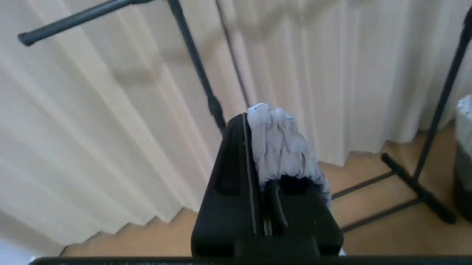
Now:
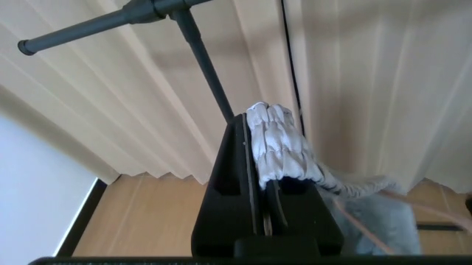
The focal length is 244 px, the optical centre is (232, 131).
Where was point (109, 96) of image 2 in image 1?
[61, 133]
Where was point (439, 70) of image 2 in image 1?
[331, 52]
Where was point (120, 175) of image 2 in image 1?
[65, 248]
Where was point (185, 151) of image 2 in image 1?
[146, 183]
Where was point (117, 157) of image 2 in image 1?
[63, 219]
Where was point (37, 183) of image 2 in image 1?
out of view
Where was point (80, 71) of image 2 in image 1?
[27, 109]
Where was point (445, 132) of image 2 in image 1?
[350, 103]
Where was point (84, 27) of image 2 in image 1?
[89, 13]
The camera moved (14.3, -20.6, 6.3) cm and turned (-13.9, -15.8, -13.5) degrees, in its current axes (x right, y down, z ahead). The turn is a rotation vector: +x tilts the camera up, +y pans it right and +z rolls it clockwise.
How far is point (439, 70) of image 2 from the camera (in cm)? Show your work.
Same point in image 1: (331, 52)
Lens distortion: small
Without the rotation = (331, 52) rotated by (13.9, 15.8, 13.5) degrees = (472, 0)
Parallax in y = 0 − 70 = -70 px
Pixels from centre = 0 − 131 = -131 px
Depth = (focal length × move down − pixels from centre × move ahead) / parallax = (244 × (-20.6) − (-131) × 6.3) / (-70) = (-5026.4 − (-825.3)) / (-70) = -4201.1 / (-70) = 60.0 cm
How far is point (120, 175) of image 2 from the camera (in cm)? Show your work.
Same point in image 1: (65, 248)
Lens distortion: small
Without the rotation = (65, 248) rotated by (13.9, 15.8, 13.5) degrees = (145, 145)
Parallax in y = 145 − 175 = -30 px
Pixels from centre = 145 − 131 = 14 px
Depth = (focal length × move down − pixels from centre × move ahead) / parallax = (244 × (-20.6) − 14 × 6.3) / (-30) = (-5026.4 − 88.2) / (-30) = -5114.6 / (-30) = 170.5 cm
